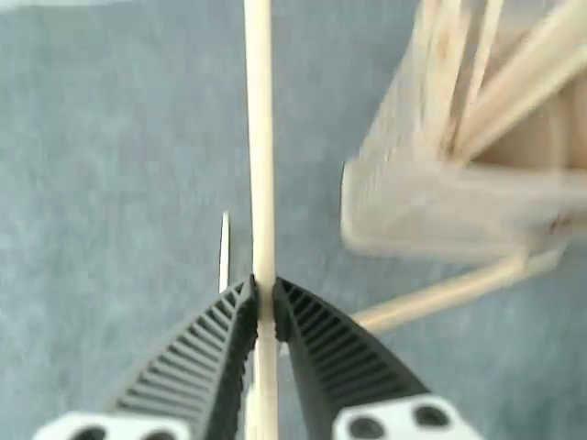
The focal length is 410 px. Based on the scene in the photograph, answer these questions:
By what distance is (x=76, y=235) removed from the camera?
303 millimetres

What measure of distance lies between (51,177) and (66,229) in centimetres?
4.3

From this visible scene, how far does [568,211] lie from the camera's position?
7.95 inches

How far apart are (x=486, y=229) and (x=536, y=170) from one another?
0.055 meters

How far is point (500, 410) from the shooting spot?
11.53 inches

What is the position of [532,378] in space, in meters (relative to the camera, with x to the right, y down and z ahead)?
(0.174, 0.114, 0.300)

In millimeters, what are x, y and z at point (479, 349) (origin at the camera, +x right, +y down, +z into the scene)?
(136, 94, 302)

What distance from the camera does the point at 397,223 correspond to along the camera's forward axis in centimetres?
25.0

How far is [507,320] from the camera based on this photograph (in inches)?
12.16

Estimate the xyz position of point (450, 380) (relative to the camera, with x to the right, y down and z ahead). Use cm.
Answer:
(11.3, 11.4, 29.6)

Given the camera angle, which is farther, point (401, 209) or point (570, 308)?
point (570, 308)

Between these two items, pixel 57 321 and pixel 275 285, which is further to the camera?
pixel 57 321

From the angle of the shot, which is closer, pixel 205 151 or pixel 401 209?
pixel 401 209

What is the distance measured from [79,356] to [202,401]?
0.245 m

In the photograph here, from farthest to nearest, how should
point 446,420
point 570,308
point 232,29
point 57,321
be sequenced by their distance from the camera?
point 232,29 → point 570,308 → point 57,321 → point 446,420

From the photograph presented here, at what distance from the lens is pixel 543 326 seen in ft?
1.014

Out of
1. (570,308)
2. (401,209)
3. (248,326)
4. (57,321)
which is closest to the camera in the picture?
(248,326)

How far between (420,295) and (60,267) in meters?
0.260

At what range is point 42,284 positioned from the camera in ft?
0.959

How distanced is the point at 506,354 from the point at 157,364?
0.290 meters

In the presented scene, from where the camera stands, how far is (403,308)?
30.2 cm

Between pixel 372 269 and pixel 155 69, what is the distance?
23.6 centimetres

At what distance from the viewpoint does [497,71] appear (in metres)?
0.202
